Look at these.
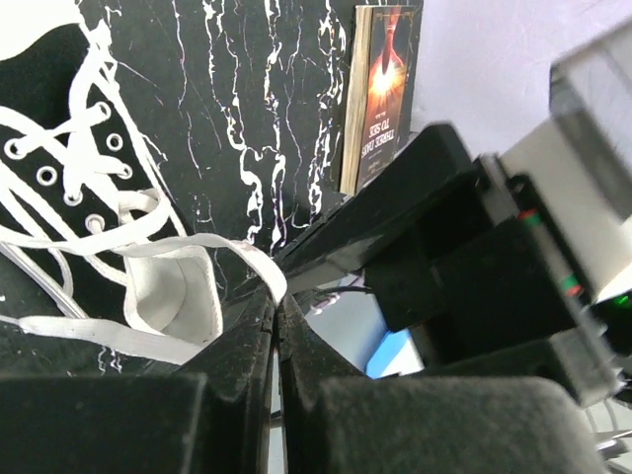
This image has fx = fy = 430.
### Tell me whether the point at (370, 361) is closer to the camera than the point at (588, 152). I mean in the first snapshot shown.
no

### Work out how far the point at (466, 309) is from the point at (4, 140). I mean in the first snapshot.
It's about 0.198 meters.

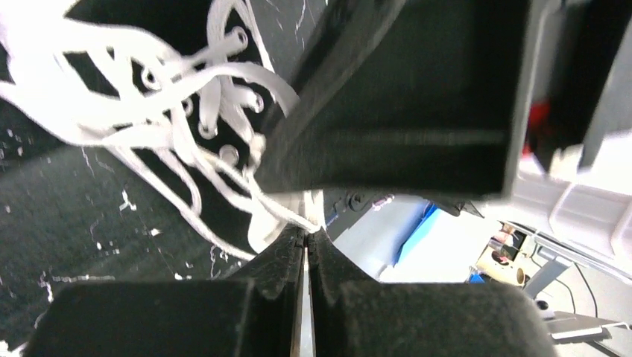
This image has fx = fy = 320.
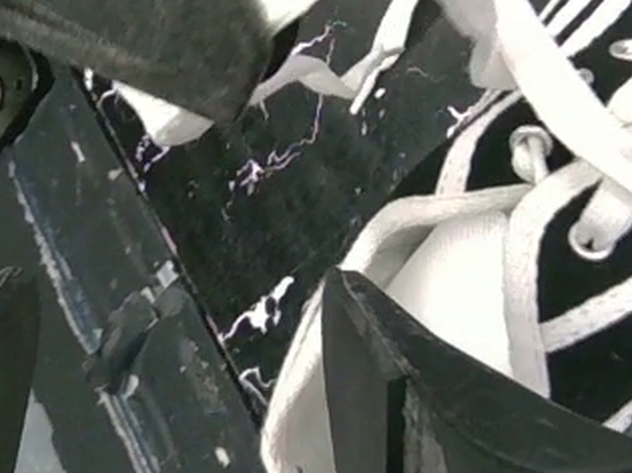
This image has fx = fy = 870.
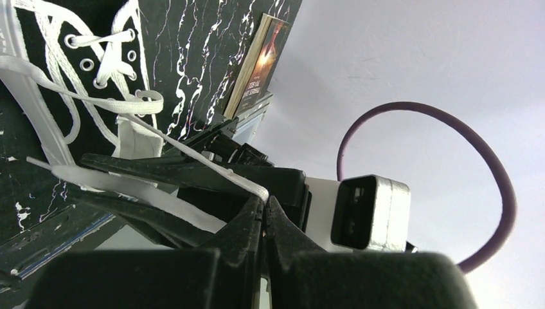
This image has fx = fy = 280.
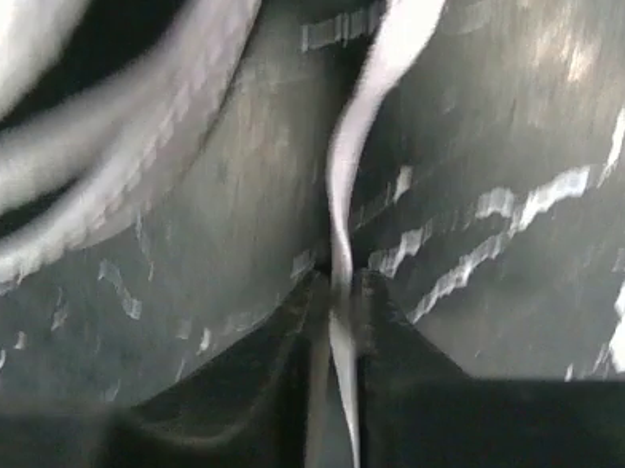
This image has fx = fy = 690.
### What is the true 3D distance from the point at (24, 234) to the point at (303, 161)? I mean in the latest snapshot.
About 0.066 meters, straight-line.

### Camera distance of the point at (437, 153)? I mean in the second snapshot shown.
I'd say 0.096 meters.

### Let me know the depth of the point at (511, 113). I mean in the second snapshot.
Roughly 0.073 meters from the viewpoint.

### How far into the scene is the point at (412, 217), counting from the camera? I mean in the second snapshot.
Somewhere near 0.824 meters.

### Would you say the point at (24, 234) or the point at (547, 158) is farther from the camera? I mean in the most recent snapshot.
The point at (24, 234) sits farther back.

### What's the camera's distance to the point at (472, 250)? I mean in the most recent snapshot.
Its depth is about 0.147 meters.

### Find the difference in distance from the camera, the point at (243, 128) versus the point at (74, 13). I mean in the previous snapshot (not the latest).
0.572 meters behind.

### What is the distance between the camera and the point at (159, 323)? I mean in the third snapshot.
0.364 meters, roughly.

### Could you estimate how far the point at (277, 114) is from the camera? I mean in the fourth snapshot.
Its depth is about 0.815 meters.

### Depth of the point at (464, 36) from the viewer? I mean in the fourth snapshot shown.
I'd say 0.563 meters.

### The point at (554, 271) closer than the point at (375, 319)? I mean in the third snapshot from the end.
no

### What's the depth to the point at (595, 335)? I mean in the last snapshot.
Maybe 0.150 meters.

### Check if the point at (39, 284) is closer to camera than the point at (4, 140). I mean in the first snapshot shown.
no

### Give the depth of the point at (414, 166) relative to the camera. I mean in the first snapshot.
It's 0.158 meters away.

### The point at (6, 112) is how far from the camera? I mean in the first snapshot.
Roughly 0.164 meters.

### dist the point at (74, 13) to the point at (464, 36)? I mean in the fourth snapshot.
roughly 0.675 meters

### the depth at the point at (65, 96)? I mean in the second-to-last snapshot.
I'd estimate 0.185 meters.

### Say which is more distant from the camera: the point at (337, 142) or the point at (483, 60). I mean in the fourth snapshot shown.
My answer is the point at (337, 142).

